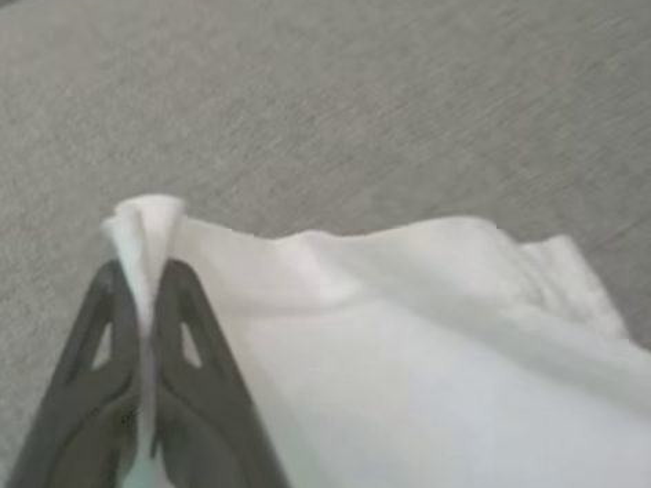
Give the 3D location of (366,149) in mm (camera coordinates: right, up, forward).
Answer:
(9, 23, 167)

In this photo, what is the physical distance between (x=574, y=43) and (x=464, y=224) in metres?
0.071

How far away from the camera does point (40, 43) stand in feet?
0.604

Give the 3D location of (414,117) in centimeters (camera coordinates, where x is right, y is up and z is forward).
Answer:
(2.1, 3.1, 17.5)

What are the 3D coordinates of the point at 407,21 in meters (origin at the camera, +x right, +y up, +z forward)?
(0.022, 0.062, 0.196)

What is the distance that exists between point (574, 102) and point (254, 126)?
0.256 feet

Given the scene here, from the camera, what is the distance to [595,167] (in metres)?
0.173

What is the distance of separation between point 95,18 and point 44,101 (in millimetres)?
39

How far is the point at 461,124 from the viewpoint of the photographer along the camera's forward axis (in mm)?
175

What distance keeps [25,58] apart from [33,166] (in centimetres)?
4.6

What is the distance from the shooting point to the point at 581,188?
0.169 metres

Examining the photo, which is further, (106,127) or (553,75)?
(553,75)

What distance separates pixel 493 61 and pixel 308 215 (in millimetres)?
70

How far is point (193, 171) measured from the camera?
6.22 inches

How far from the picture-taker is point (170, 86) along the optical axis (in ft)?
0.573

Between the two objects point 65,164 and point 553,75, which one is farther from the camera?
point 553,75

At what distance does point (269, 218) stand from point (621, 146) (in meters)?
0.085

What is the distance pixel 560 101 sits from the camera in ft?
0.600

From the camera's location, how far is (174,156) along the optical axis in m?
0.160

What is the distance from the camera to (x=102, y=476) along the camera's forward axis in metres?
0.067
